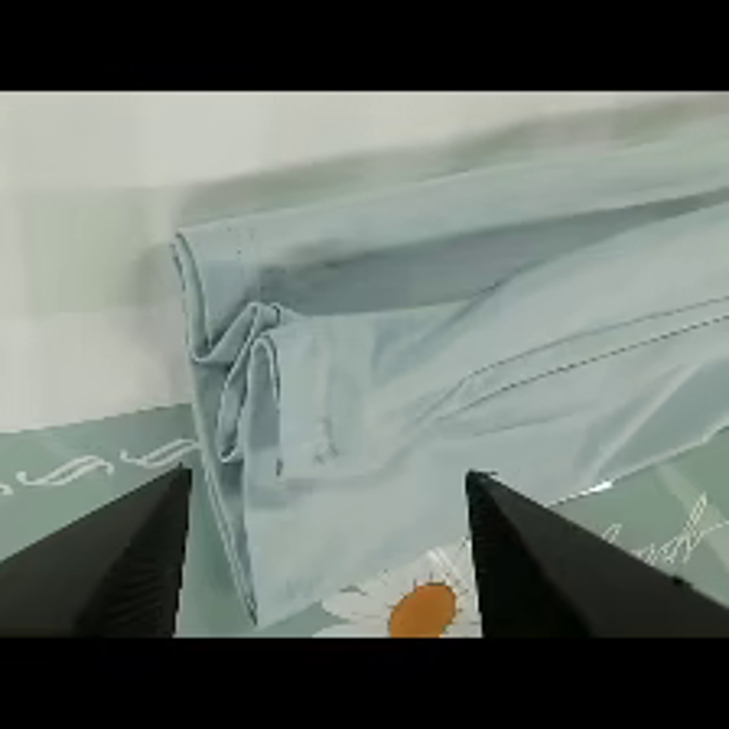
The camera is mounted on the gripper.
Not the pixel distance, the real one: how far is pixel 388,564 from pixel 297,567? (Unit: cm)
Roughly 4.7 cm
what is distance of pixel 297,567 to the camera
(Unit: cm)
Roughly 32.7 cm
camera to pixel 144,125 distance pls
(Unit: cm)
Roughly 24.4 cm
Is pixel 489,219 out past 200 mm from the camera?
Yes
